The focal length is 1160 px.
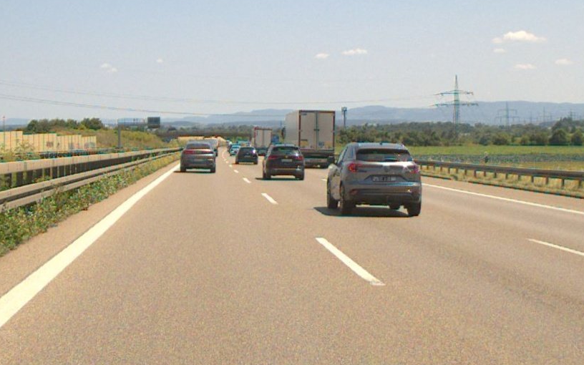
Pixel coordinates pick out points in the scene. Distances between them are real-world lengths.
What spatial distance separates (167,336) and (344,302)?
9.03 ft

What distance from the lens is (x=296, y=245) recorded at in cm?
1784

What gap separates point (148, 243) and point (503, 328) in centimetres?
871

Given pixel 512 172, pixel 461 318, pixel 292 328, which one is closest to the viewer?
pixel 292 328

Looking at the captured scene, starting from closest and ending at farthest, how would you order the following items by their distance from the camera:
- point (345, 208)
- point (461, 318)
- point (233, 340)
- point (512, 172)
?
1. point (233, 340)
2. point (461, 318)
3. point (345, 208)
4. point (512, 172)

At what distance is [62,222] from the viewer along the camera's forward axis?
2169 centimetres

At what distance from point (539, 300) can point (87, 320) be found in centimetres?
463

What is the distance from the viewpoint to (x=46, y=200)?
21353 mm

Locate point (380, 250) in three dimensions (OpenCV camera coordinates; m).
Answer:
(1.30, 0.95, 17.17)

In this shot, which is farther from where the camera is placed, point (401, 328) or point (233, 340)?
point (401, 328)

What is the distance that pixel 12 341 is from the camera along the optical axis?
8.81m

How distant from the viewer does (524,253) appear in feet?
55.9

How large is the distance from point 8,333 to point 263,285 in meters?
3.96

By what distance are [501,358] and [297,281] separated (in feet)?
15.6

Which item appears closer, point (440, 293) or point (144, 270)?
point (440, 293)

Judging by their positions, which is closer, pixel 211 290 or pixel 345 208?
pixel 211 290

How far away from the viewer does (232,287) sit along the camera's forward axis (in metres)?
12.4

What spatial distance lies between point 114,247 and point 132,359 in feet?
28.4

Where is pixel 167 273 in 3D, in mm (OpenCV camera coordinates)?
(-1467, 1028, 13616)

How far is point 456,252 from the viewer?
56.4ft

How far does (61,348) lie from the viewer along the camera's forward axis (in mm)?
8496

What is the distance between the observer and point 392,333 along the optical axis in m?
9.60

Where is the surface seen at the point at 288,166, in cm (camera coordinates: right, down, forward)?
(-17, -69, 5158)
